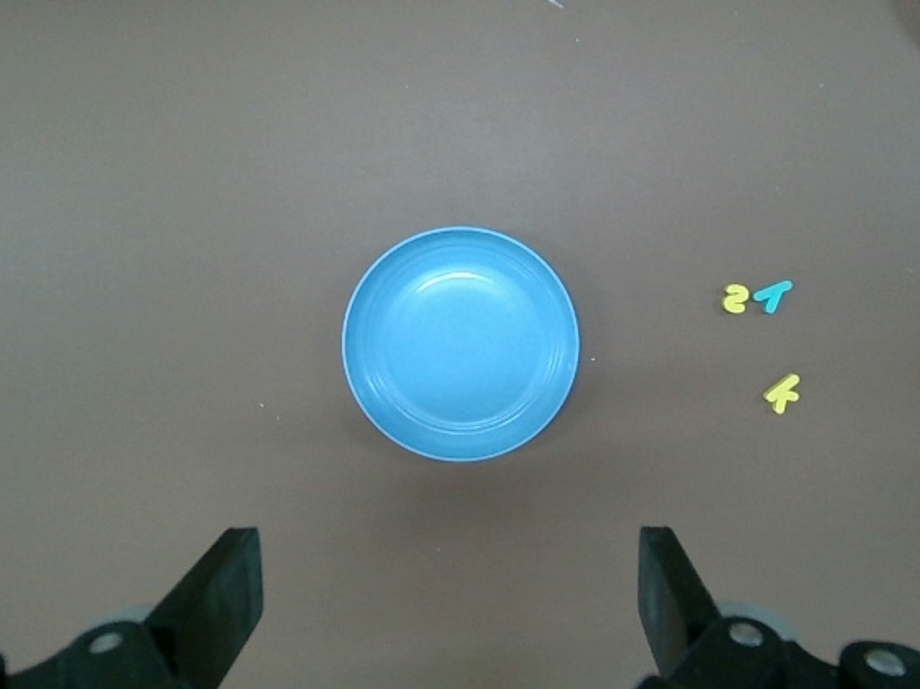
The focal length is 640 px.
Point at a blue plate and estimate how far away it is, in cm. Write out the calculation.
Position in the image: (460, 349)
Edges: (355, 397), (565, 292)
Size in pixels = √((565 - 355)² + (397 - 292)²) = 235 px
Physical size ≈ 19.7 cm
Depth = focal length · physical size / size in pixels = 640 · 19.7 / 235 = 53.7 cm
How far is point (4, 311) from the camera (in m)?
0.556
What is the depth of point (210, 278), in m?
0.554
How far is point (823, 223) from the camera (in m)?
0.553
